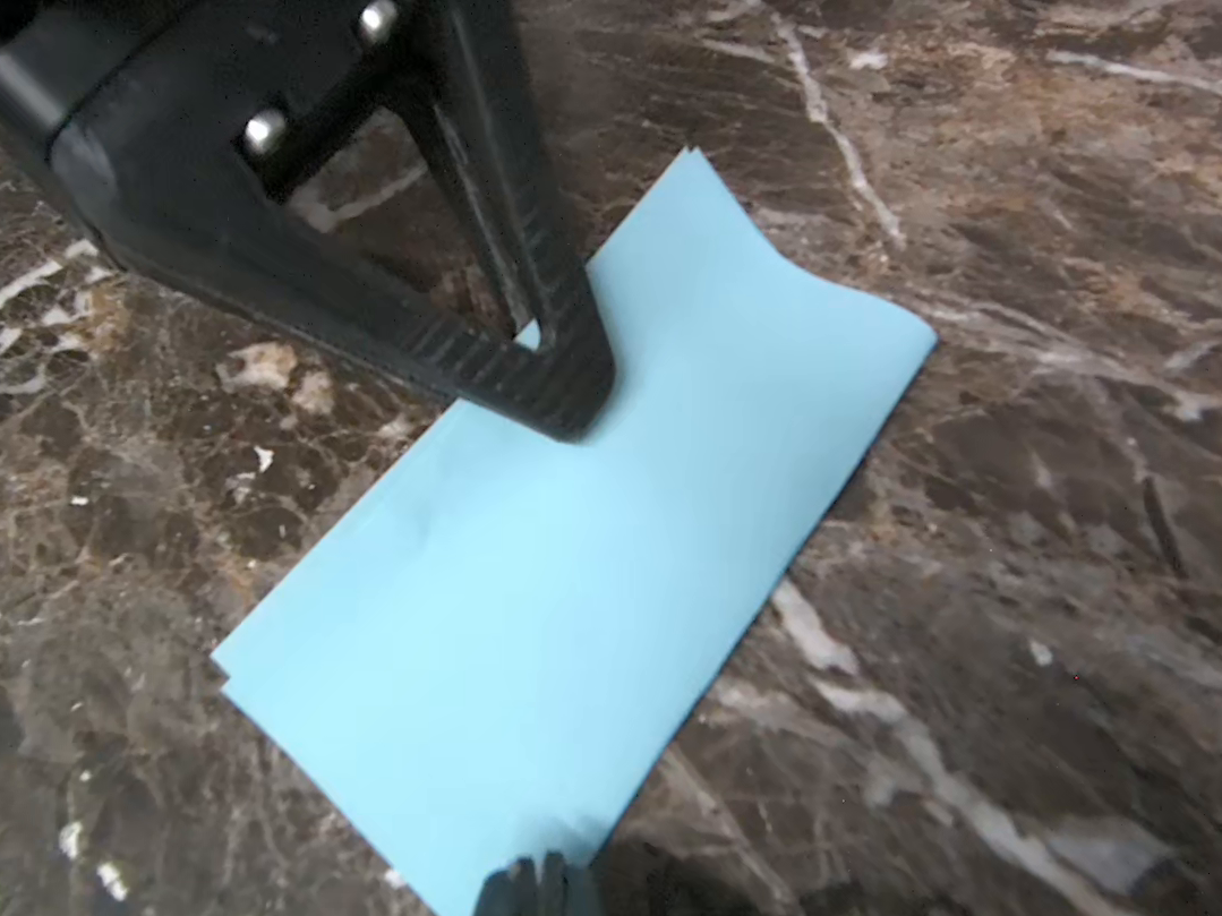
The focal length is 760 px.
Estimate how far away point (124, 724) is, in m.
0.121
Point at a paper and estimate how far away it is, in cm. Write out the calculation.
Pixel: (473, 662)
Endpoints: (346, 813), (840, 287)
Size in the image = √((840 − 346)² + (813 − 287)²) = 722 px
Actual size ≈ 12.4 cm
Depth = focal length × actual size / size in the image = 760 × 12.4 / 722 = 13.1 cm
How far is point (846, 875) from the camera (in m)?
0.100
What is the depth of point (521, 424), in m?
0.125
